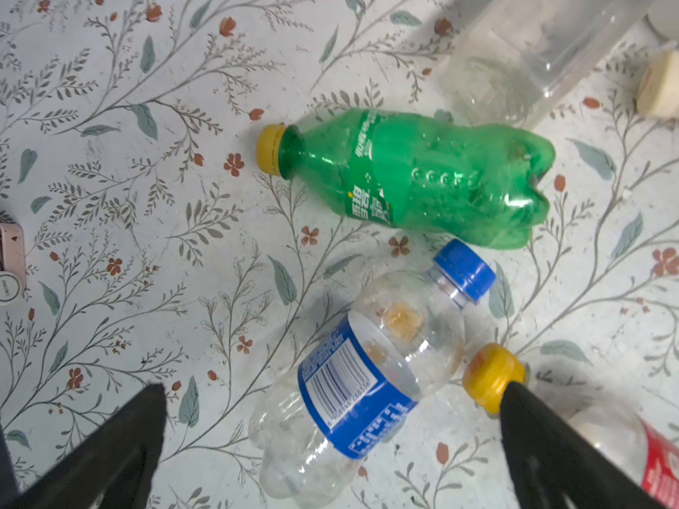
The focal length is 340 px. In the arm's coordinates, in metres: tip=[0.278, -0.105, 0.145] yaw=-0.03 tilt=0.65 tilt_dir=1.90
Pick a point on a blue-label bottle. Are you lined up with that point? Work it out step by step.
Blue-label bottle: at (349, 393)
Spot straight below the gripper: (368, 341)
Offset right in the image ≈ -0.009 m
Offset up in the image ≈ -0.023 m
Image right, in the arm's axes = (cos(yaw), sin(yaw)) = (cos(-0.03), sin(-0.03)) = (1.000, -0.030)
Image up, in the arm's axes = (-sin(yaw), cos(yaw)) = (0.030, 1.000)
Move = offset right × image right + offset up × image up = -0.009 × (1.000, -0.030) + (-0.023) × (0.030, 1.000) = (-0.010, -0.023) m
Target = tip + move = (0.278, -0.105) + (-0.010, -0.023) = (0.268, -0.128) m
Distance to move = √((-0.010)² + (-0.023)²) = 0.025 m
Lined up (within 0.02 m)? 0.025 ≥ 0.02, so no
